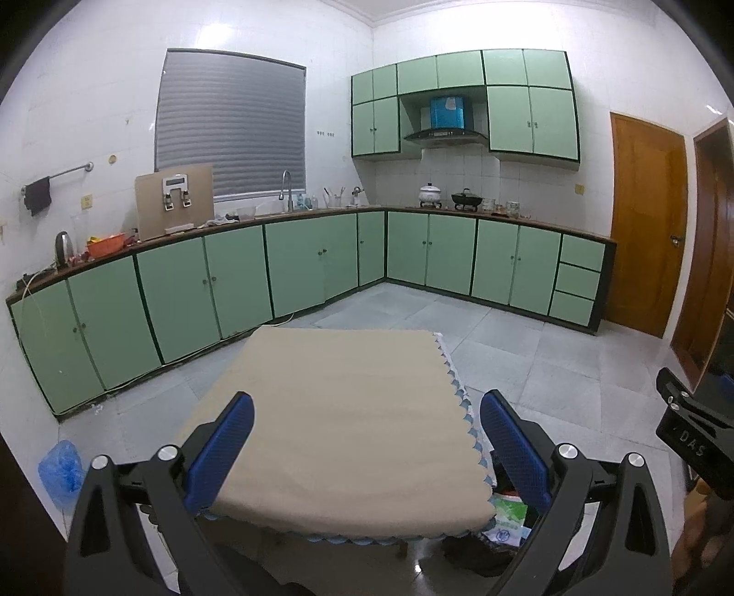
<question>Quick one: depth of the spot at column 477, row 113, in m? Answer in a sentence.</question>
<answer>The depth of the spot at column 477, row 113 is 2.2 metres.</answer>
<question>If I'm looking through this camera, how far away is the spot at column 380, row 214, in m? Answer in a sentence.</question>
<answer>The camera is separated from the spot at column 380, row 214 by 2.6 metres.</answer>
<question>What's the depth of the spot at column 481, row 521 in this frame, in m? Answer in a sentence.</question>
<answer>The estimated depth of the spot at column 481, row 521 from the camera is 0.3 metres.</answer>
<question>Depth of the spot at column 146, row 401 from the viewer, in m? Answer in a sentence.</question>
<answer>From the lens, the spot at column 146, row 401 is about 1.1 metres away.</answer>
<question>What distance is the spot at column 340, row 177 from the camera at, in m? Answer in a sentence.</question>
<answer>The spot at column 340, row 177 appears at a camera distance of 2.8 metres.</answer>
